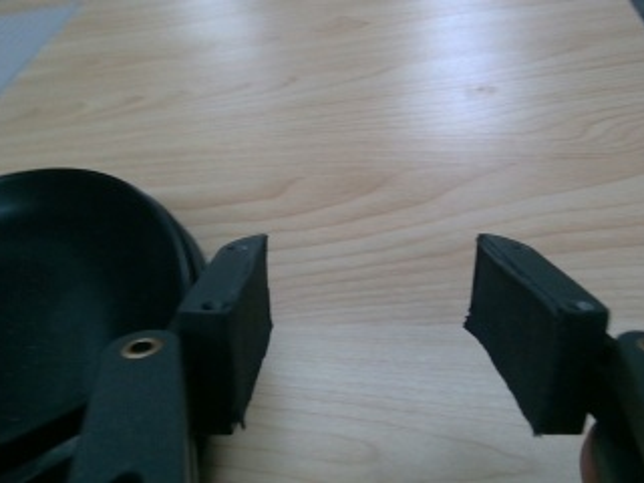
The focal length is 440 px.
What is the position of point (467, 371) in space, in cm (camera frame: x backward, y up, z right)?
(-15.6, -4.7, 5.3)

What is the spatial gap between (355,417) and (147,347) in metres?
0.103

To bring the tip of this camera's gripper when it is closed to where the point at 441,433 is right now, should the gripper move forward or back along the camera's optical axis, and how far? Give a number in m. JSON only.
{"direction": "forward", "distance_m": 0.033}

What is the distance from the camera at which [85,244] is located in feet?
0.709

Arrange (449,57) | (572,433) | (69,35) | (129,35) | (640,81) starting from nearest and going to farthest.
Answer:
1. (572,433)
2. (640,81)
3. (449,57)
4. (129,35)
5. (69,35)

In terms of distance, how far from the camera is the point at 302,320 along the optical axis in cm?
18.3

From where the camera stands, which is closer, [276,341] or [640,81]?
[276,341]

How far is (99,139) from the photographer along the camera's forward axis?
0.984ft

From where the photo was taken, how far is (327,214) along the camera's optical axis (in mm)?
215

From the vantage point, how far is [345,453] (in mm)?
148

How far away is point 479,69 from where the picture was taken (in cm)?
25.8

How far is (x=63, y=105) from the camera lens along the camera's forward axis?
1.119ft

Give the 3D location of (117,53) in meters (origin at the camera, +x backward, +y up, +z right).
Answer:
(-0.377, 0.161, -0.175)

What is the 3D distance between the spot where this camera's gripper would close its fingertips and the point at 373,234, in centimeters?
9.1

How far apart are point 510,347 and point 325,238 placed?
0.129 meters

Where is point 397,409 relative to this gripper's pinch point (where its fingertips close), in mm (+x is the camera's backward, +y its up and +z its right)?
(-41, -53, 14)

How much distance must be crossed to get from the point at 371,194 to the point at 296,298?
0.215ft

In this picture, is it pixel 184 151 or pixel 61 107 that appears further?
pixel 61 107

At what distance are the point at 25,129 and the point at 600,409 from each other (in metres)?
0.390

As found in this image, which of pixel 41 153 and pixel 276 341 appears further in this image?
pixel 41 153

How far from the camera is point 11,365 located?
0.196 meters

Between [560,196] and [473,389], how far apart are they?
0.098 m

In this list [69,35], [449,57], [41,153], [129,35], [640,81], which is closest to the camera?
[640,81]

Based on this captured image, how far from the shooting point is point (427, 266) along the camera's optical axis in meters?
0.185

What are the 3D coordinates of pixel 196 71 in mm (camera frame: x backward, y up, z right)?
(-329, 127, -94)

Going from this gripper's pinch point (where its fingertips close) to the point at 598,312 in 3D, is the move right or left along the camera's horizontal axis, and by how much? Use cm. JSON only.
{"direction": "right", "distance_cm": 3.1}

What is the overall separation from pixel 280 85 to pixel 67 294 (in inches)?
7.06
